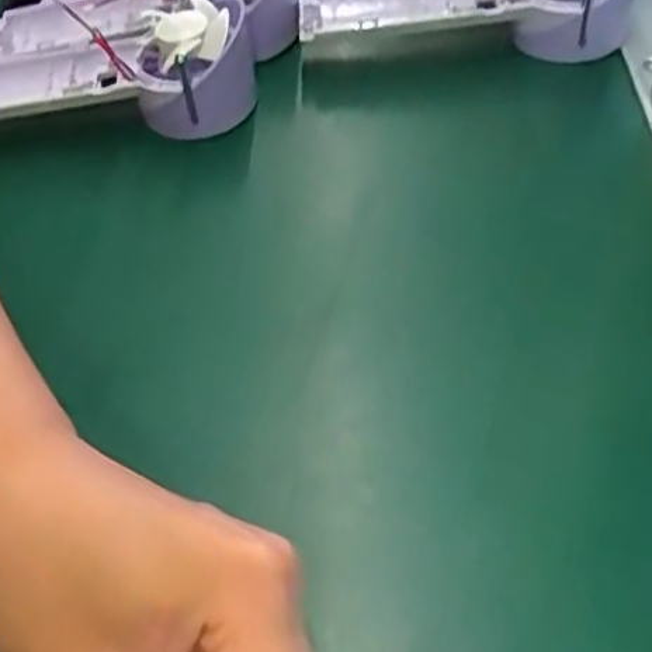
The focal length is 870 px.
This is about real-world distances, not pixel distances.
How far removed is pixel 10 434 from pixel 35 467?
0.048ft

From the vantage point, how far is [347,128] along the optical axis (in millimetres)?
522

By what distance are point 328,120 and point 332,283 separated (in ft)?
0.475

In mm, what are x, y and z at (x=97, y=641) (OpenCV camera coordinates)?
(-57, 79, 218)

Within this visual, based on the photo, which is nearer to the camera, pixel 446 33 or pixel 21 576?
pixel 21 576

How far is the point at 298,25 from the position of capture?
1.480 ft

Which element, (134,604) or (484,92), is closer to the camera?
(134,604)

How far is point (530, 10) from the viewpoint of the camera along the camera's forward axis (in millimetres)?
428

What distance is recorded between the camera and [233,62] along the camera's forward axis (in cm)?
42.4

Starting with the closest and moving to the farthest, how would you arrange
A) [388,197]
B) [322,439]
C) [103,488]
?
[103,488] < [388,197] < [322,439]

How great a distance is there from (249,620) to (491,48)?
13.39 inches

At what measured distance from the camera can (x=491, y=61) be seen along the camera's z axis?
1.496 ft

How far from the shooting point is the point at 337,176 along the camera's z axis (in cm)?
55.3

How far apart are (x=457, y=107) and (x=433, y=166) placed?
0.182ft

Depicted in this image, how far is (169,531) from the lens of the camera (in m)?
0.224

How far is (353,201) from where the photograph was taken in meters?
0.571

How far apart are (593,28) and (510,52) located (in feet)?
0.136

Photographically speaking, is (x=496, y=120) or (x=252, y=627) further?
(x=496, y=120)

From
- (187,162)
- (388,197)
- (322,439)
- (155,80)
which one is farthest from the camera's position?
(322,439)

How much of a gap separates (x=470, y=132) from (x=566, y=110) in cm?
6.2

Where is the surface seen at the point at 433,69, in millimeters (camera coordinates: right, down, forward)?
(58, -138, 467)

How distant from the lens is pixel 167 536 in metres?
0.223

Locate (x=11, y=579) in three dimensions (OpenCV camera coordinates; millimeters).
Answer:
(-81, 66, 223)
